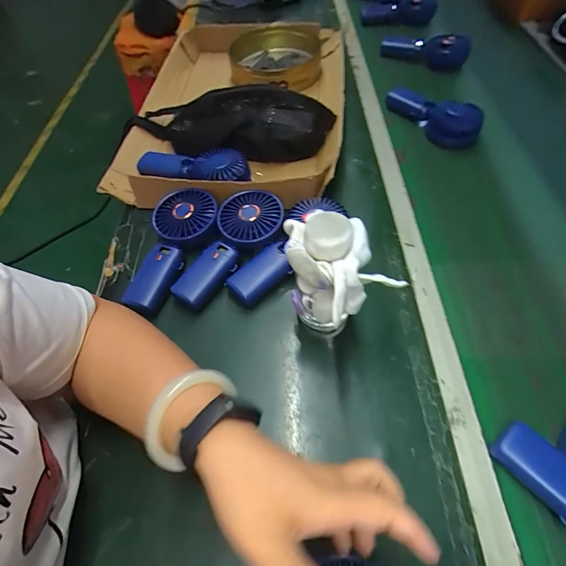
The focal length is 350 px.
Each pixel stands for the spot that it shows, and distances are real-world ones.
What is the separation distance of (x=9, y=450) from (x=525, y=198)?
2.178ft

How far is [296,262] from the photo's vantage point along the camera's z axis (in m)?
0.304

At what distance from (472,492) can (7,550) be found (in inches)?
13.82

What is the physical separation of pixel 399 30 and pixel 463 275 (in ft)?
2.122

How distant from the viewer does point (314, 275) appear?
300 millimetres

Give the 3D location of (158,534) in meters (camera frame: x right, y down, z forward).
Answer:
(-0.110, 0.221, 0.306)

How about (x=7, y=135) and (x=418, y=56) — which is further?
(x=7, y=135)

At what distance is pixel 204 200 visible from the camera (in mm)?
469

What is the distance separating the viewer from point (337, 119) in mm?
577

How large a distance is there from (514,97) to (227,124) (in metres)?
0.676

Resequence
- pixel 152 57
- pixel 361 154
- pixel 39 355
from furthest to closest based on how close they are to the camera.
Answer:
pixel 152 57, pixel 361 154, pixel 39 355

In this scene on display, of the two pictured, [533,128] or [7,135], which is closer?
[533,128]

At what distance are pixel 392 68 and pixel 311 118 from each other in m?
0.389

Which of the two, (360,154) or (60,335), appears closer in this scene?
(60,335)

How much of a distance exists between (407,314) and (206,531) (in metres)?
0.302

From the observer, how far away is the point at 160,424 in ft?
0.846

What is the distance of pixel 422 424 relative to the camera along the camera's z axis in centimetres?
34.5

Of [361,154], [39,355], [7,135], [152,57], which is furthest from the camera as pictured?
[7,135]

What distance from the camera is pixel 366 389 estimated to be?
0.374 m

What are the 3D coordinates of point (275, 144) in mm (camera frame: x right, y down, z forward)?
(-11, -211, 526)

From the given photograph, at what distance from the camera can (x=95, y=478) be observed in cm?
33.2

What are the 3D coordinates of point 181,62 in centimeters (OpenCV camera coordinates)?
(-21.7, -46.9, 73.8)

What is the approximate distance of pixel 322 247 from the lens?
0.968ft
